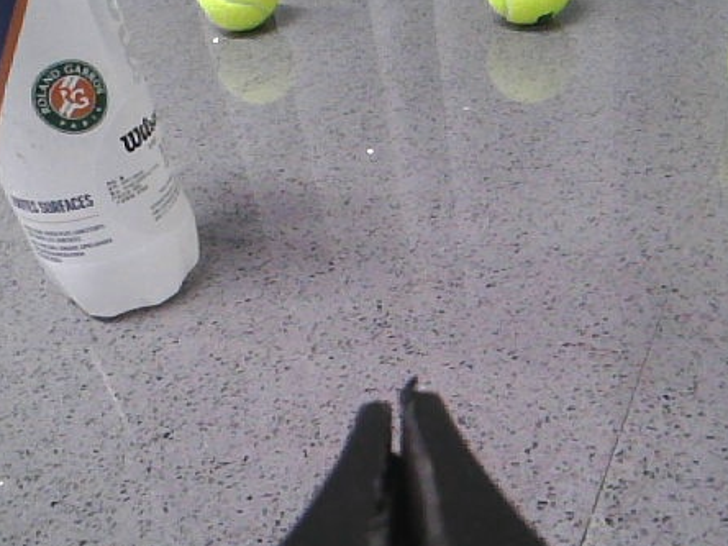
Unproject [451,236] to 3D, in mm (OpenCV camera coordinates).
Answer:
(44, -18, 404)

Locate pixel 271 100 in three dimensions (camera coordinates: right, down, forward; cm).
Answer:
(-6.4, -11.8, 55.2)

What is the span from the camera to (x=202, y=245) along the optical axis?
43.1 centimetres

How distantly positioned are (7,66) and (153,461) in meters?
0.16

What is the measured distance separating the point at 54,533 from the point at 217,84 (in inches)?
14.38

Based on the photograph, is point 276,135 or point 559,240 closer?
point 559,240

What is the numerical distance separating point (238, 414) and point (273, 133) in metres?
0.23

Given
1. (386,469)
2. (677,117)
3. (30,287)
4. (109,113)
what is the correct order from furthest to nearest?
(677,117) > (30,287) > (109,113) > (386,469)

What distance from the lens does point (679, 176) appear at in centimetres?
41.8

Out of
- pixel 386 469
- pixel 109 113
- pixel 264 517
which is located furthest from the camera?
pixel 109 113

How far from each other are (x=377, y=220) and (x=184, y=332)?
11.5 cm

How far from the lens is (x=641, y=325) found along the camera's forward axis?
33.9 centimetres

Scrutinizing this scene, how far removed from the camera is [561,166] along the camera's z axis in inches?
17.31

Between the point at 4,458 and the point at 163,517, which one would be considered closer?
the point at 163,517

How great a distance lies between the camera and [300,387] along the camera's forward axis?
1.116 ft

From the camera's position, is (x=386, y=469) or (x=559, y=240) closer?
(x=386, y=469)

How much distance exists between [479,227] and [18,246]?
254 mm

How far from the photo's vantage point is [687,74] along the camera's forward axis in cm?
49.9

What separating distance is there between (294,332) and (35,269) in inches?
6.28

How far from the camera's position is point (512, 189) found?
43.0 cm

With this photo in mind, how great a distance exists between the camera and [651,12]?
0.58 metres

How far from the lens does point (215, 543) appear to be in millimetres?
289

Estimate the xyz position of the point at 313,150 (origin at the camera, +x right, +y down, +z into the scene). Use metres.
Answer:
(-0.031, -0.075, 0.492)
